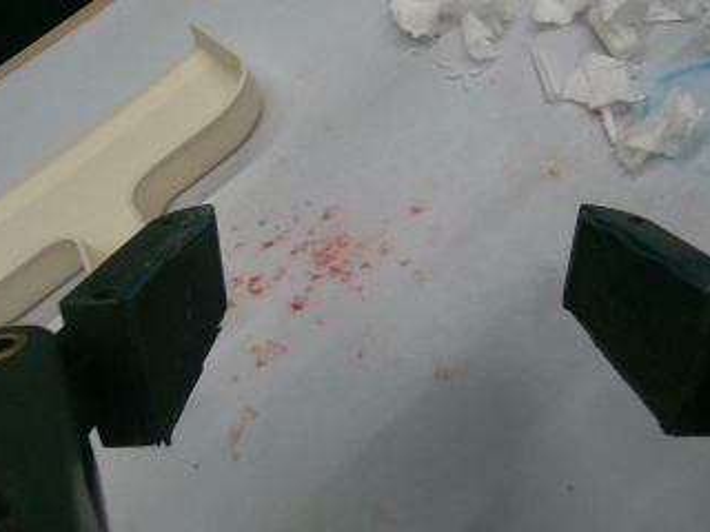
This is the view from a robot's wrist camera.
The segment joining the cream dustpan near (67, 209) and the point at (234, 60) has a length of 4.1 inches.
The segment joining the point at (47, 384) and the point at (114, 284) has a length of 0.7 inches.
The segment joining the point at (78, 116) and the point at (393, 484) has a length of 10.7 inches.
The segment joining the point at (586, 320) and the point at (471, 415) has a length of 1.6 inches.
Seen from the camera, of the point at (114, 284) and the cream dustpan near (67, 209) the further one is the cream dustpan near (67, 209).
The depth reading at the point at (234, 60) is 8.8 inches.
